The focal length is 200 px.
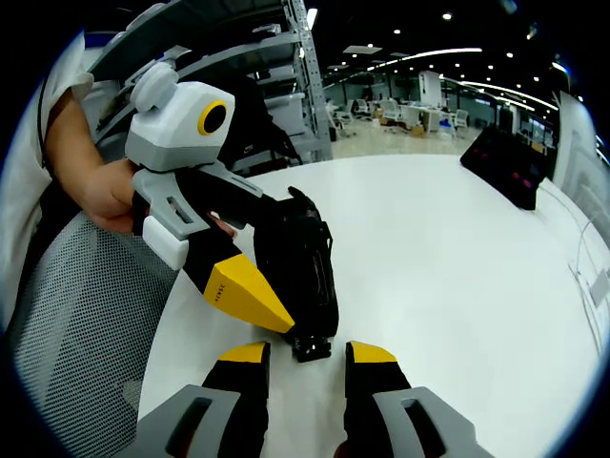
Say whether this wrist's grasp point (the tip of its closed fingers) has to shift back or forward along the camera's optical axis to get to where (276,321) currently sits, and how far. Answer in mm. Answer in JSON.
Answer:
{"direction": "back", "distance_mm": 28}

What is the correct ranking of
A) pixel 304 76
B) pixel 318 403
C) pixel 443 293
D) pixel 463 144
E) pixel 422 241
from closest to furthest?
pixel 318 403 < pixel 443 293 < pixel 422 241 < pixel 304 76 < pixel 463 144

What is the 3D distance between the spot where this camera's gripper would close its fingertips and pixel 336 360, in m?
0.03

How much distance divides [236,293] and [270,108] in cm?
107.3

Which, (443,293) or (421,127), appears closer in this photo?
(443,293)

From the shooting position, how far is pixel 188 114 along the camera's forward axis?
88 mm

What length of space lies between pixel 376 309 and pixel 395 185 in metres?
0.23

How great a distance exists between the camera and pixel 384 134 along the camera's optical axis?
325.2cm

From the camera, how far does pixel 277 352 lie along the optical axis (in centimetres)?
13.7

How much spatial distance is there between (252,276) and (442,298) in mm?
157

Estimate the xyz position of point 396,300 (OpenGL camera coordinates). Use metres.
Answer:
(0.076, -0.049, -0.155)

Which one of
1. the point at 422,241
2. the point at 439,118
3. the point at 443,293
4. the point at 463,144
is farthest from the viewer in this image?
the point at 439,118

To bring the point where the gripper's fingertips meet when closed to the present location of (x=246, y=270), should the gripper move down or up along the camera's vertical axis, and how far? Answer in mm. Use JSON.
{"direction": "up", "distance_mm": 47}

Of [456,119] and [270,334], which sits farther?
[456,119]

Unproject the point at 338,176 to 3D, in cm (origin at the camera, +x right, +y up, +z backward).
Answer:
(5.9, 12.2, -36.2)

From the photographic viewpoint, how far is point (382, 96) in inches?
161.08

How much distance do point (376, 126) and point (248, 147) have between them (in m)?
4.06

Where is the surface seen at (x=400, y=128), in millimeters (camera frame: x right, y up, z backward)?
(2017, 2464, -3525)

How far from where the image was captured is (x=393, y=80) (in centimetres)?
372.1

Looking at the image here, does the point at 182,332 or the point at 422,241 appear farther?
the point at 422,241

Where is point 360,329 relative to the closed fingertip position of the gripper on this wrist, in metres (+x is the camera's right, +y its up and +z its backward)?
(0.037, -0.005, -0.016)

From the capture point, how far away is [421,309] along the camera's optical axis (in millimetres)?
142

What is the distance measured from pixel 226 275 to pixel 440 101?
5643mm

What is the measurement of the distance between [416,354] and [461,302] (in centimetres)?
6.7

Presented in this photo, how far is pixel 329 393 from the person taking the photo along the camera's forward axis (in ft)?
0.35

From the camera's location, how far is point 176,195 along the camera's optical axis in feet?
0.35

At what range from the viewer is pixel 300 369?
0.12 metres
